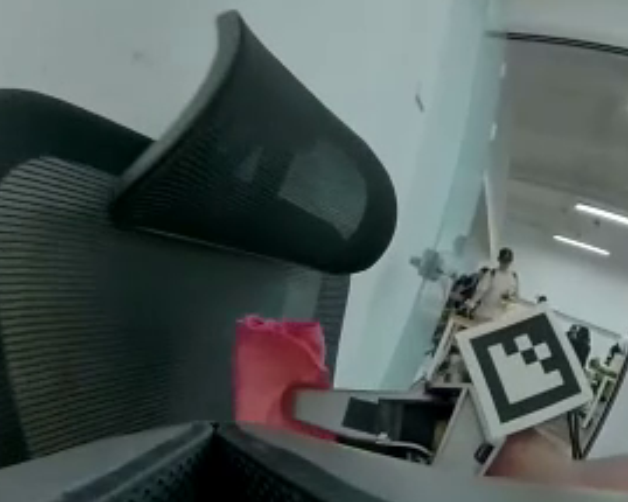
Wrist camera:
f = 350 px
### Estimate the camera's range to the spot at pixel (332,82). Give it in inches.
About 22.5 inches

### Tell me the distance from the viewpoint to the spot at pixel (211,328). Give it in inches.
About 12.0 inches

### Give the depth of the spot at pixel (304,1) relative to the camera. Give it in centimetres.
About 46.2 centimetres

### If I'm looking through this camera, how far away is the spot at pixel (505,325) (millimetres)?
About 211 millimetres

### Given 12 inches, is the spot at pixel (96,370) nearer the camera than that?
Yes

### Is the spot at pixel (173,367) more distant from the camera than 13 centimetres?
Yes

